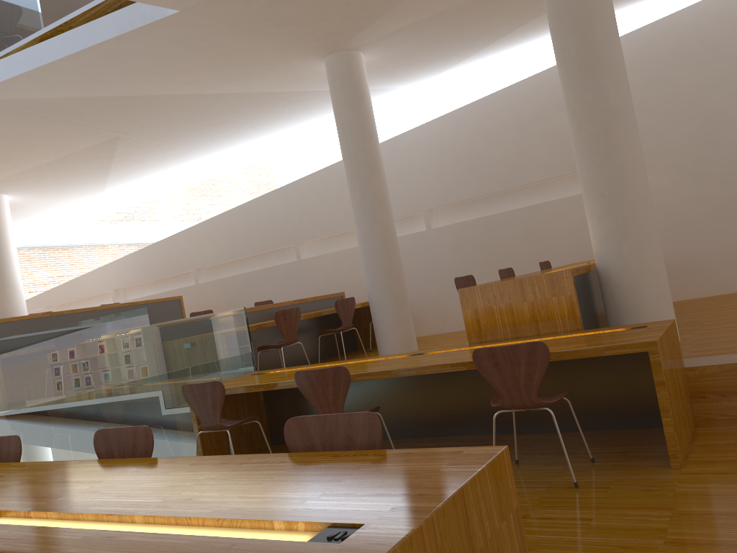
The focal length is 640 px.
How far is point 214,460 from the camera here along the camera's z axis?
7.05ft

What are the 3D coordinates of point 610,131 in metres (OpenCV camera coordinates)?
(1.58, -0.94, 4.15)

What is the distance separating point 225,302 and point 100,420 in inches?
248

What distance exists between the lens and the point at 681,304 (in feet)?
21.4

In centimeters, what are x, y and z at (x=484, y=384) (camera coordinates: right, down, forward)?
(76, 71, 421)

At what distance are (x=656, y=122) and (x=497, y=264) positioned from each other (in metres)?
2.38

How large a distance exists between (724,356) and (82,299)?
12.0m

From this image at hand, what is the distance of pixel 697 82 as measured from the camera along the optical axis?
6.70m

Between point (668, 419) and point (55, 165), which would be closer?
point (668, 419)

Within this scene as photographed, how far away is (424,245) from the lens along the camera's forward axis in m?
8.47

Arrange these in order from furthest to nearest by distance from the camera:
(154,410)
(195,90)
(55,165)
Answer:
(55,165)
(195,90)
(154,410)

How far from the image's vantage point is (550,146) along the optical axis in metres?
7.52

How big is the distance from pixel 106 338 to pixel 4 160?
14.7 feet

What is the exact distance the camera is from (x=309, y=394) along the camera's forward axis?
371 centimetres

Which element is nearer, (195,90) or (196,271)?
(195,90)

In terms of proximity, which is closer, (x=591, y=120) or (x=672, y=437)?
(x=672, y=437)

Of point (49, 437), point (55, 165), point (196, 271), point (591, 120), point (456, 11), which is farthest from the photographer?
point (196, 271)

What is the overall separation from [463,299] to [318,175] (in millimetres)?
5409

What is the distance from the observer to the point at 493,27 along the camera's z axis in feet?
22.2

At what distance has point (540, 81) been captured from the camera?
7532 millimetres

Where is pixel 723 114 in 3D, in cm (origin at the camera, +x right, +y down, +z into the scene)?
(367, -167, 659)

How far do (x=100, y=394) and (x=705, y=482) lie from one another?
3513 millimetres

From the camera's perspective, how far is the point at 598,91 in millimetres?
4167
